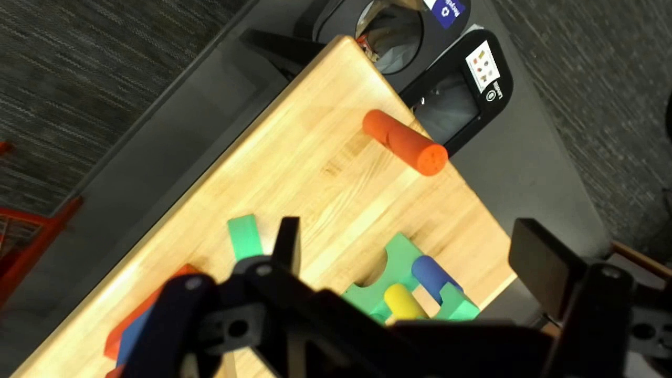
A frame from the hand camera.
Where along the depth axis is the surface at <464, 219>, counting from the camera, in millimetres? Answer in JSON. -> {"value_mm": 694}
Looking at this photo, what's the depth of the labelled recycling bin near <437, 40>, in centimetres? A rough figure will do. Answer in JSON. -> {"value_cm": 111}
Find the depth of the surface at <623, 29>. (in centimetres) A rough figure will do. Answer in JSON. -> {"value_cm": 192}
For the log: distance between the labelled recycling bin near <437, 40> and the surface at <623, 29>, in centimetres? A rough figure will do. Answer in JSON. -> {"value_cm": 145}
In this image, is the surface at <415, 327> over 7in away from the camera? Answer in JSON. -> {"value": false}
